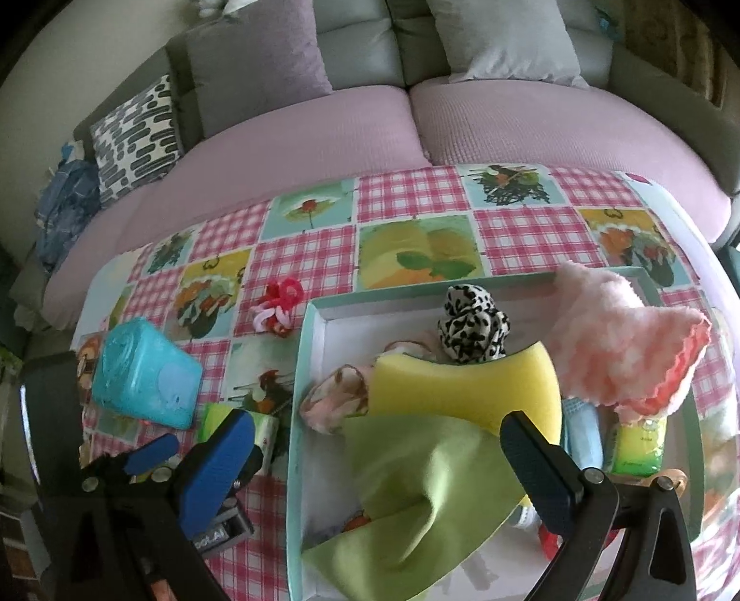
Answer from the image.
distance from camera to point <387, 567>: 110 mm.
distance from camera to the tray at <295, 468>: 163 mm.
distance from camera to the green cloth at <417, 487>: 112 mm.
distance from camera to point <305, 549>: 138 mm.
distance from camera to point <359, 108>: 550 mm.
